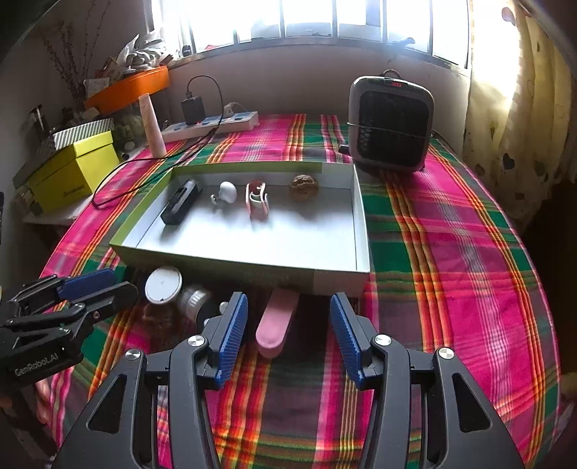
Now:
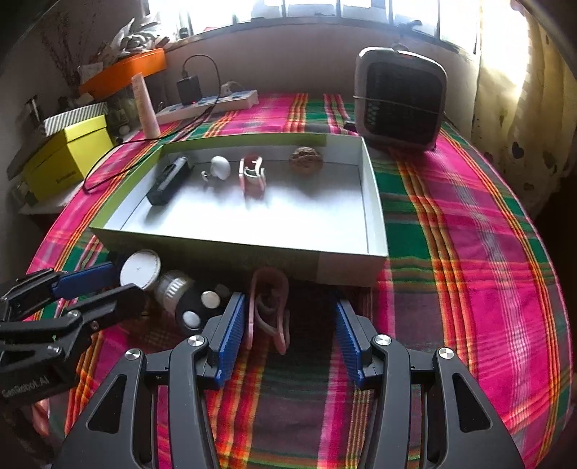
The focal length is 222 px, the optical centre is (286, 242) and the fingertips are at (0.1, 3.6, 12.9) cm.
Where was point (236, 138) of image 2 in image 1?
[241, 165]
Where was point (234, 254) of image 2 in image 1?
[245, 271]
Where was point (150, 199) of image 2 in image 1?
[164, 219]
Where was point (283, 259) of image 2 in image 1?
[284, 275]
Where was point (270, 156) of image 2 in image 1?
[272, 181]
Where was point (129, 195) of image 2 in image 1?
[144, 215]
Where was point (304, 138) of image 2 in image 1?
[302, 166]
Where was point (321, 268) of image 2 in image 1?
[315, 282]
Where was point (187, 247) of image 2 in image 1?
[201, 264]
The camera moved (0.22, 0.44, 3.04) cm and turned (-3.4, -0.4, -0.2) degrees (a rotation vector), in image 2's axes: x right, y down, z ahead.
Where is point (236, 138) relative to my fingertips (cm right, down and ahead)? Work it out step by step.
In image 1: (241, 165)
Lens distortion: too large to triangulate
Depth: about 22.0 cm
Right of the camera: about -5.5 cm
Down from the camera: about -11.3 cm
Offset = (right, down, depth) - fingertips = (-5.5, -11.3, 22.0) - (0.1, 3.6, 12.9) = (-5.6, -14.9, 9.1) cm
Is that point where the fingertips would close? no
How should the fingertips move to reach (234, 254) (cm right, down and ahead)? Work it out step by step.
In image 1: (245, 271)
Lens distortion: small
Corrected for the turn = (245, 271) rotated by (3.4, 0.4, 0.2) degrees = (247, 258)
Parallax in x = 247 - 234 = 13 px
Pixels from centre = 247 - 286 = -39 px
Depth = (focal length * move right - pixels from centre * move ahead) / parallax = (222 * 0.22 - (-39) * 3.04) / 13 = (48.84 - (-118.56)) / 13 = 167.4 / 13 = 12.9 cm
Right of the camera = (x - centre x) * depth / focal length = (234 - 286) * 12.9 / 222 = -3.0 cm
Down from the camera = (y - centre y) * depth / focal length = (254 - 242) * 12.9 / 222 = 0.7 cm
Offset = (right, down, depth) - fingertips = (-3.0, 0.7, 12.9) - (0.1, 3.6, 12.9) = (-3.1, -2.9, 0.0) cm
Is that point where the fingertips would close? no
